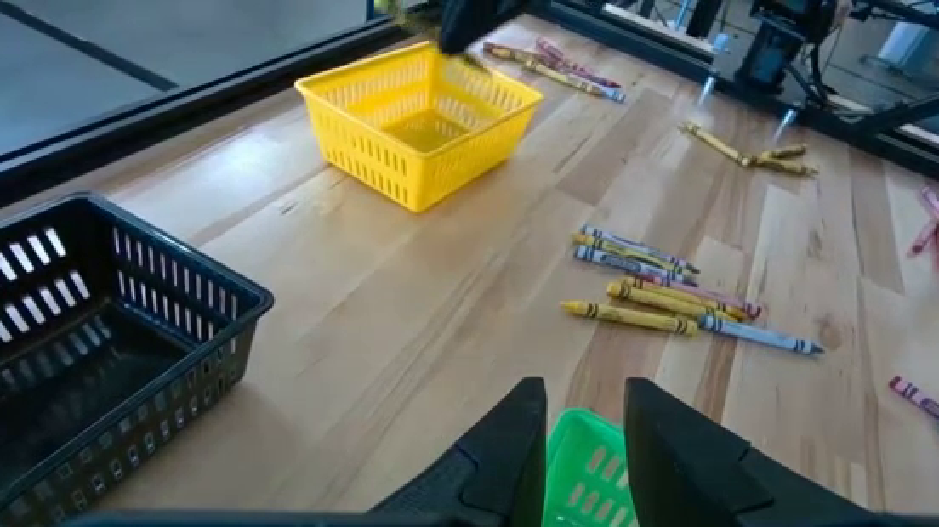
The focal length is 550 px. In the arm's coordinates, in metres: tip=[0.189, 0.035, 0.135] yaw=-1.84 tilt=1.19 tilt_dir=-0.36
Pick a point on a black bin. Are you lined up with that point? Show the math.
Black bin: pixel (126, 317)
Where the gripper would land if lowered vertically: below the image
Offset right in the image ~ -0.187 m
Offset up in the image ~ 0.126 m
Image right, in the arm's axes = (cos(yaw), sin(yaw)) = (cos(-1.84), sin(-1.84)) = (-0.266, -0.964)
Image up, in the arm's axes = (-sin(yaw), cos(yaw)) = (0.964, -0.266)
Move = offset right * image right + offset up * image up = -0.187 * (-0.266, -0.964) + 0.126 * (0.964, -0.266) = (0.171, 0.147) m
New position = tip + move = (0.189, 0.035) + (0.171, 0.147) = (0.360, 0.182) m
Length of the move = sqrt(0.171**2 + 0.147**2) = 0.225 m
Lined up (within 0.02 m)? 0.225 >= 0.02, so no
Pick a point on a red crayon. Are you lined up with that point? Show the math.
Red crayon: pixel (905, 390)
Where the gripper would land if lowered vertically: below the image
Offset right in the image ~ 0.277 m
Offset up in the image ~ 0.170 m
Image right, in the arm's axes = (cos(yaw), sin(yaw)) = (cos(-1.84), sin(-1.84)) = (-0.266, -0.964)
Image up, in the arm's axes = (-sin(yaw), cos(yaw)) = (0.964, -0.266)
Move = offset right * image right + offset up * image up = 0.277 * (-0.266, -0.964) + 0.170 * (0.964, -0.266) = (0.090, -0.312) m
New position = tip + move = (0.189, 0.035) + (0.090, -0.312) = (0.279, -0.277) m
Length of the move = sqrt(0.090**2 + (-0.312)**2) = 0.325 m
Lined up (within 0.02 m)? 0.325 >= 0.02, so no
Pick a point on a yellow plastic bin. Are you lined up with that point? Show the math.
Yellow plastic bin: pixel (419, 118)
Where the gripper would land if lowered vertically: below the image
Offset right in the image ~ -0.088 m
Offset up in the image ~ 0.386 m
Image right, in the arm's axes = (cos(yaw), sin(yaw)) = (cos(-1.84), sin(-1.84)) = (-0.266, -0.964)
Image up, in the arm's axes = (-sin(yaw), cos(yaw)) = (0.964, -0.266)
Move = offset right * image right + offset up * image up = -0.088 * (-0.266, -0.964) + 0.386 * (0.964, -0.266) = (0.396, -0.018) m
New position = tip + move = (0.189, 0.035) + (0.396, -0.018) = (0.585, 0.017) m
Length of the move = sqrt(0.396**2 + (-0.018)**2) = 0.396 m
Lined up (within 0.02 m)? 0.396 >= 0.02, so no
